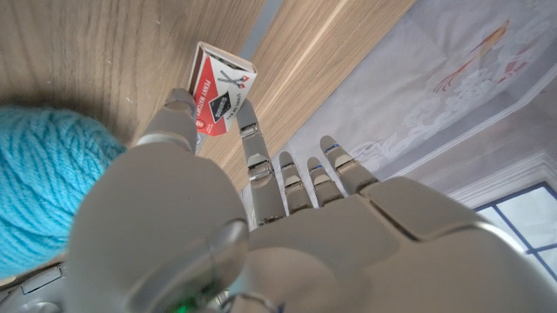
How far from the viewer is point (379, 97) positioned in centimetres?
38.4

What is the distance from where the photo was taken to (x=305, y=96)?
0.39 m

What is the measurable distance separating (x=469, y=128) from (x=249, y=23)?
35.7cm

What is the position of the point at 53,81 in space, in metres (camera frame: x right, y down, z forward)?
(-0.176, -0.059, 0.154)

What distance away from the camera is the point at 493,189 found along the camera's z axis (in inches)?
11.26

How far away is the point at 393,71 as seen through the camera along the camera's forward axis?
370mm

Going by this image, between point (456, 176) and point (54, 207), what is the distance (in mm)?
480

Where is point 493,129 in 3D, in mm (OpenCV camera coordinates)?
(325, -44, 287)

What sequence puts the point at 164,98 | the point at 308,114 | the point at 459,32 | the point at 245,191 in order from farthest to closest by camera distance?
the point at 245,191 > the point at 308,114 > the point at 459,32 > the point at 164,98

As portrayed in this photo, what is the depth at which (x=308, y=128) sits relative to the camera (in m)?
0.49

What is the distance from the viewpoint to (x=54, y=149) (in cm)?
13.2

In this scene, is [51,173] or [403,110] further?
[403,110]

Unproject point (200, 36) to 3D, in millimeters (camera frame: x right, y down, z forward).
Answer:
(-72, -111, 189)

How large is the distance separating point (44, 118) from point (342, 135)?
1.416ft

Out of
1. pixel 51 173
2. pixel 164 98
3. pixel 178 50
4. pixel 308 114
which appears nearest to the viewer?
pixel 51 173

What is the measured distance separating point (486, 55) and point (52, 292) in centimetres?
82.3

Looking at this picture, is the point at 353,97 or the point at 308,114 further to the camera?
the point at 308,114

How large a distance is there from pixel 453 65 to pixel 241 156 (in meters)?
0.41

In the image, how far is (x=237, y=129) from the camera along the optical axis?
34.8 centimetres

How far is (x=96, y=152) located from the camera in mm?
149

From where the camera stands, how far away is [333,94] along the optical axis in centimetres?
44.4

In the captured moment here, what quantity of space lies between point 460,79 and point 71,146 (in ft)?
1.61

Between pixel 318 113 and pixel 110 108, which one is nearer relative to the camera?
pixel 110 108
